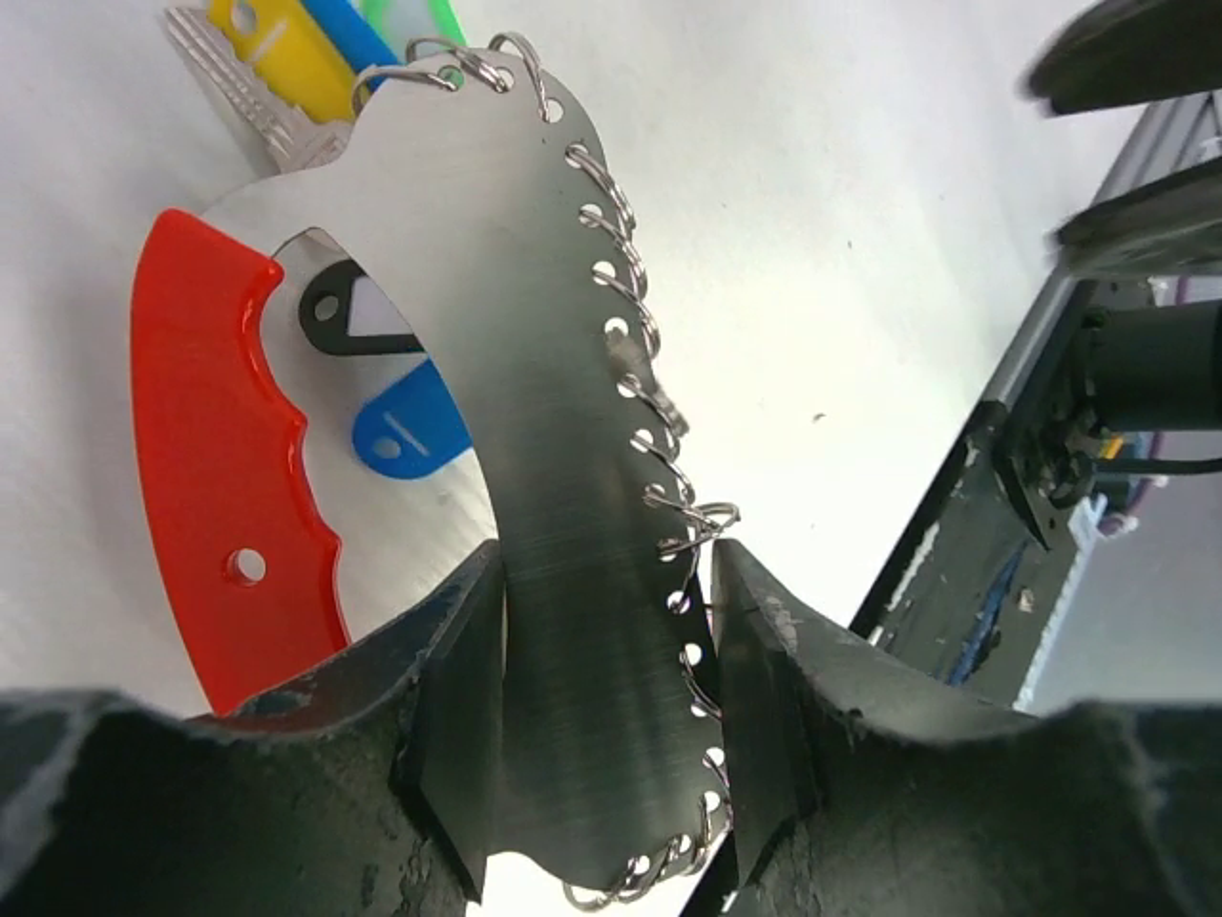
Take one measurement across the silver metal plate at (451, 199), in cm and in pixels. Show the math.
True size ≈ 12.8 cm
Edge pixels: (368, 107), (696, 802)
Size in the image = √((696 - 368)² + (802 - 107)²) = 769 px
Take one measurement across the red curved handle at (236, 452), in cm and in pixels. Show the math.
True size ≈ 2.6 cm
Edge pixels: (140, 473), (302, 439)
Size in the image = √((302 - 140)² + (473 - 439)²) = 166 px
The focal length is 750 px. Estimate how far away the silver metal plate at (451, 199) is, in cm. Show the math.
Depth = focal length × true size / size in the image = 750 × 12.8 / 769 = 12.5 cm
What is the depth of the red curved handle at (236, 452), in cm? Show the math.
Depth = focal length × true size / size in the image = 750 × 2.6 / 166 = 11.7 cm
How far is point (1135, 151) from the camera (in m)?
0.441
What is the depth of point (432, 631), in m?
0.095
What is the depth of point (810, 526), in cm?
26.5
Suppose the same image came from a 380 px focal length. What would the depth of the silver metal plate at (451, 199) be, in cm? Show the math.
Depth = focal length × true size / size in the image = 380 × 12.8 / 769 = 6.3 cm
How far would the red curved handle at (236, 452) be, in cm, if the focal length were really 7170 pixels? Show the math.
Depth = focal length × true size / size in the image = 7170 × 2.6 / 166 = 112.3 cm
